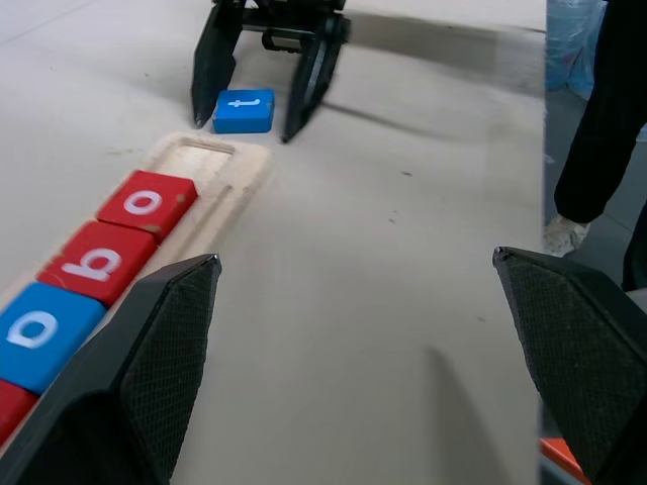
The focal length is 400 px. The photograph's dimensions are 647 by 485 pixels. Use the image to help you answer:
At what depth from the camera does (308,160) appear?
197 millimetres

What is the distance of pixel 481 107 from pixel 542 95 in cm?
4.4

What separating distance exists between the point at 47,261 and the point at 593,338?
18.2 cm

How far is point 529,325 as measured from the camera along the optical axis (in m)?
0.09

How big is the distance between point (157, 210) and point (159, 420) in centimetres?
11.2

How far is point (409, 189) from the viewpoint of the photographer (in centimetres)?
18.1

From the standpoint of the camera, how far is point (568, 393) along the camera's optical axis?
0.238 feet

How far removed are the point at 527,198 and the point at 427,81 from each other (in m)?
0.11

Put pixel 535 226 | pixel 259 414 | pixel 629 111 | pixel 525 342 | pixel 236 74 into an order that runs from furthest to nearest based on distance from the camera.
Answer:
1. pixel 629 111
2. pixel 236 74
3. pixel 535 226
4. pixel 259 414
5. pixel 525 342

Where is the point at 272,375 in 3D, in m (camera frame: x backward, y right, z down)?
(-0.124, -0.016, 0.041)

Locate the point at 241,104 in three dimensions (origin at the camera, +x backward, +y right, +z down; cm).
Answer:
(-21.3, -4.5, -7.5)

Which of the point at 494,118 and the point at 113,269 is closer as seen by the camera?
the point at 113,269

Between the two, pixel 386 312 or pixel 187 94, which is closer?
pixel 386 312

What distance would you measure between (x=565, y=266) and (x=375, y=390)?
0.07 meters

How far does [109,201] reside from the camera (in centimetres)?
16.5

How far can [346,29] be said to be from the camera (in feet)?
0.73

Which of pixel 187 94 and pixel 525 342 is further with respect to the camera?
pixel 187 94

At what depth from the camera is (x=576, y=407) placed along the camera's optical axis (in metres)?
0.07

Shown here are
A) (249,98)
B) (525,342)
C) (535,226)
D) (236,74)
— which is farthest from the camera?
(236,74)

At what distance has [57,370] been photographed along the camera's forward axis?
11.9 centimetres

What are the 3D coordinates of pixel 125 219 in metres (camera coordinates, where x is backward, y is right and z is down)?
(-0.158, -0.080, -0.009)

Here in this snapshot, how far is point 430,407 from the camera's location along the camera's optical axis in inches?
4.58
